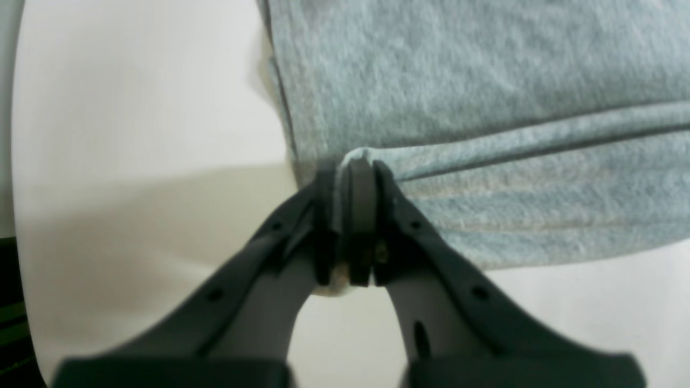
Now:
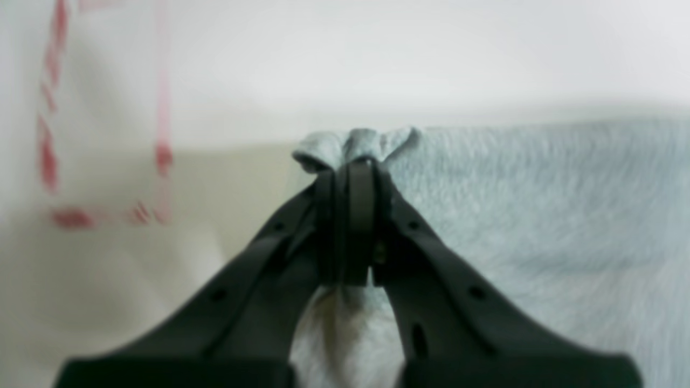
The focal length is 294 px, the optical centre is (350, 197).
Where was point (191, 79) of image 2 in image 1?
out of view
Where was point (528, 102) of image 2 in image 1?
out of view
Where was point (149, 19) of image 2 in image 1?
out of view
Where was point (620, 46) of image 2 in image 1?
out of view
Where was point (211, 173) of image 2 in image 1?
out of view
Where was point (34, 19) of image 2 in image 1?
out of view
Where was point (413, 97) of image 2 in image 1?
out of view
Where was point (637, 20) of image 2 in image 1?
out of view
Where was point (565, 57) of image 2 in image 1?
out of view
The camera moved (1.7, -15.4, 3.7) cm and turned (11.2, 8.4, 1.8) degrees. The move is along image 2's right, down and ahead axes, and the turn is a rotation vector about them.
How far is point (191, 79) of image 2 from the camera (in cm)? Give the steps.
In image 1: out of view, so can't triangulate
Depth ≈ 20.6 cm
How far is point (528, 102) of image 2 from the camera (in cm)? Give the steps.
In image 1: out of view, so can't triangulate
Depth ≈ 19.1 cm
